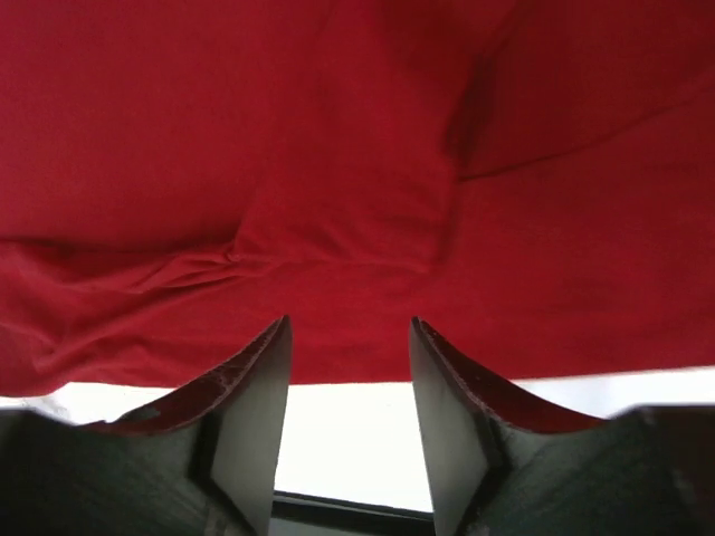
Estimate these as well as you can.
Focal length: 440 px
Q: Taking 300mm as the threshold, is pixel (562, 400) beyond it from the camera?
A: no
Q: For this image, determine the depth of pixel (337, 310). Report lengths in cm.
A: Roughly 24.3cm.
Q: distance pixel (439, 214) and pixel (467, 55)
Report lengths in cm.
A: ~6.4cm
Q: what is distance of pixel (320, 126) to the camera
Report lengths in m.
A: Roughly 0.193m from the viewpoint.
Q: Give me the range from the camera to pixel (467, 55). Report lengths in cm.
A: Pixel (467, 55) sits about 16.4cm away.
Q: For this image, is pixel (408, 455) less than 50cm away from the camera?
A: yes
